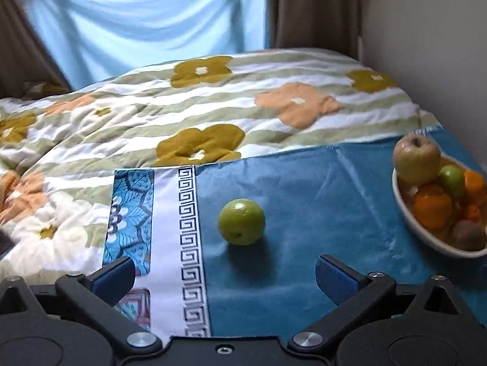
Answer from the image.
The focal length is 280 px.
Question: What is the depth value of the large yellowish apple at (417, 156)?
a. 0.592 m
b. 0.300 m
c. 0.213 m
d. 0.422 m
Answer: b.

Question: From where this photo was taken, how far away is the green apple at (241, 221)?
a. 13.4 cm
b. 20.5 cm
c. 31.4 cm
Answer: c.

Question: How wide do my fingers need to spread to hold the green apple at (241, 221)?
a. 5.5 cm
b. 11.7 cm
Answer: a.

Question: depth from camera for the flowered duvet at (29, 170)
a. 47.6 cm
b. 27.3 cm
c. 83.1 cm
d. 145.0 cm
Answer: c.

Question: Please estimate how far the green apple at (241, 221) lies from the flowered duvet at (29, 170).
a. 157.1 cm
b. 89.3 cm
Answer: b.

